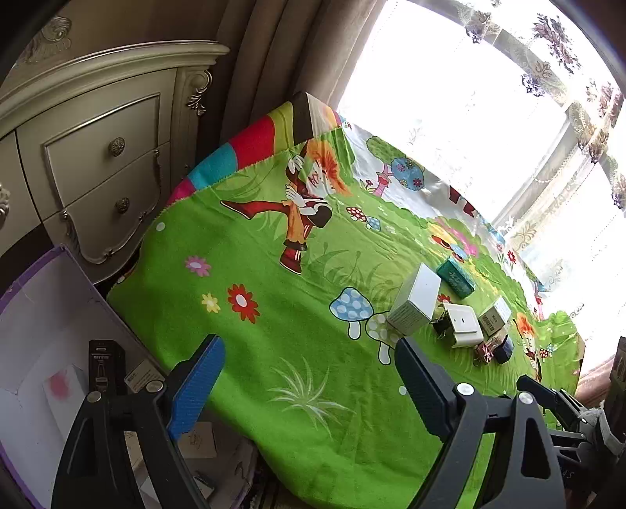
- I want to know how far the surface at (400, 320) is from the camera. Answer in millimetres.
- Roughly 250 millimetres.
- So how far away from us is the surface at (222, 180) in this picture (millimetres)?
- About 254 millimetres.
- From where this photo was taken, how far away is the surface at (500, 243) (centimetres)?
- The surface at (500, 243) sits about 52.4 centimetres away.
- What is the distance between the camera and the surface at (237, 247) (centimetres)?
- Looks like 22.4 centimetres.
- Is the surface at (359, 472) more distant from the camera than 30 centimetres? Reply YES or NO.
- NO
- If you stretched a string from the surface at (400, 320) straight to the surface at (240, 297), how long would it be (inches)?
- About 6.7 inches apart.
